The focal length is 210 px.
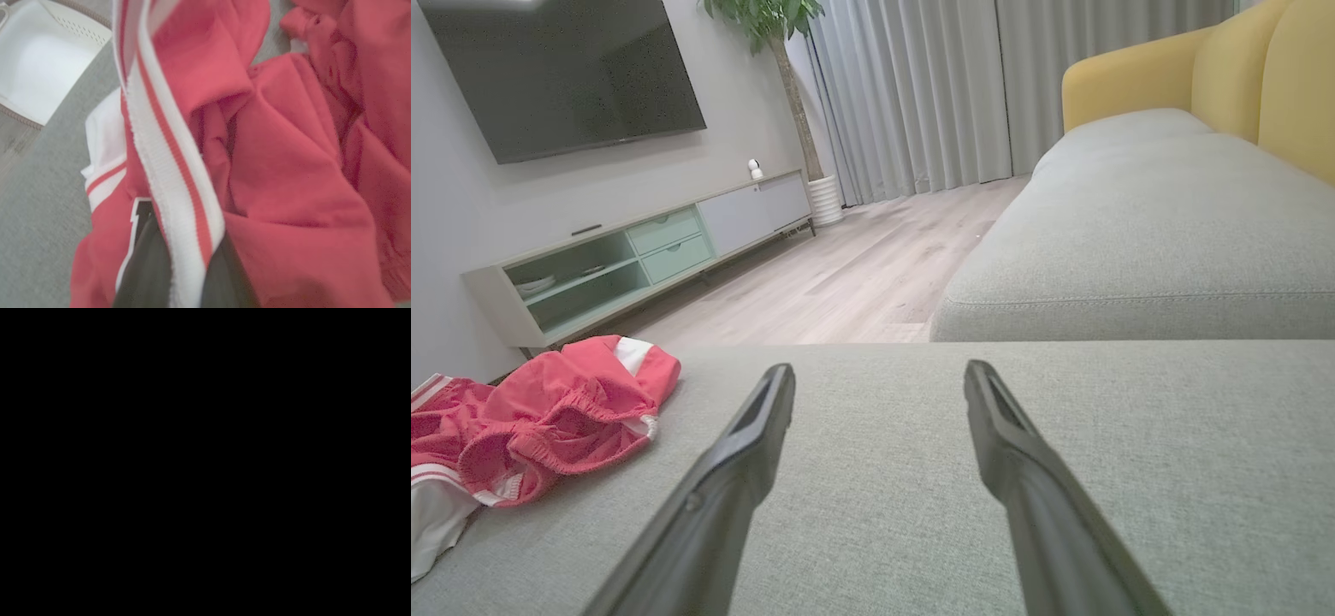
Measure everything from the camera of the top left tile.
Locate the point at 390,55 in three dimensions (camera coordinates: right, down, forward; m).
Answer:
(0.071, -0.038, 0.086)

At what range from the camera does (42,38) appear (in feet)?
1.409

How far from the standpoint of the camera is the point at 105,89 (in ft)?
0.510

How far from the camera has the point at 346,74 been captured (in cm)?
11.4

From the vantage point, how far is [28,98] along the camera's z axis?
1.363 feet

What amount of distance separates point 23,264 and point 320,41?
9.44 inches

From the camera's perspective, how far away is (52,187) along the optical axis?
138mm

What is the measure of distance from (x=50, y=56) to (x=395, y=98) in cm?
58.1

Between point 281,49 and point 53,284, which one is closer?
point 53,284

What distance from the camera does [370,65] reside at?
0.297ft

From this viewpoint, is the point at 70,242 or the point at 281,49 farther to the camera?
the point at 281,49

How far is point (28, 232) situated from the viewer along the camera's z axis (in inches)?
5.20

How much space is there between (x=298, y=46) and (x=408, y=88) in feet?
0.263

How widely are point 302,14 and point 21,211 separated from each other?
0.789 ft

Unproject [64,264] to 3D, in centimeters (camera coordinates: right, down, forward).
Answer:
(-9.4, 7.5, 12.6)

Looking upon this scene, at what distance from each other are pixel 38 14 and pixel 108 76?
0.446 meters

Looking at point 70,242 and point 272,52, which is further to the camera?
point 272,52

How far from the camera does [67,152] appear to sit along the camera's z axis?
14.4 cm

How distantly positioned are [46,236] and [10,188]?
0.055 meters

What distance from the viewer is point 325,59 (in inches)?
4.89

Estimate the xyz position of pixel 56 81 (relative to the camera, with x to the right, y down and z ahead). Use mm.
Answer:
(-329, -163, 434)
